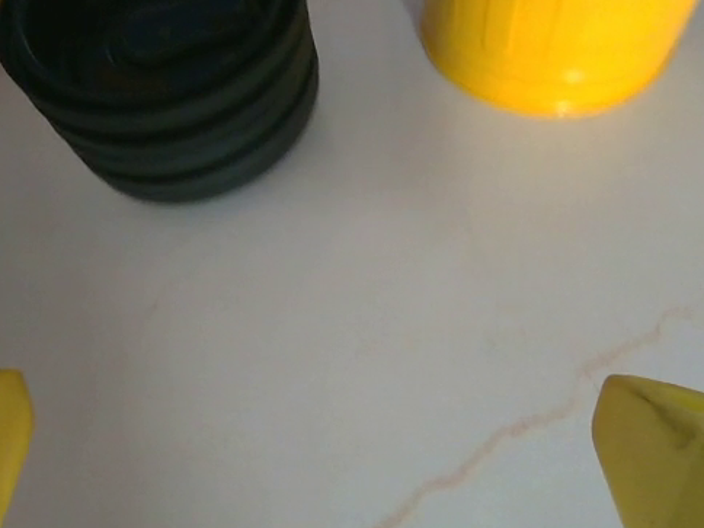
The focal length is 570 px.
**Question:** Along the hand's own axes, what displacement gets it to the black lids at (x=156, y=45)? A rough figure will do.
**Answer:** left: 0.05 m; up: 0.04 m; forward: 0.11 m

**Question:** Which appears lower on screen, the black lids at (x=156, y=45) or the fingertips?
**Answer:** the fingertips

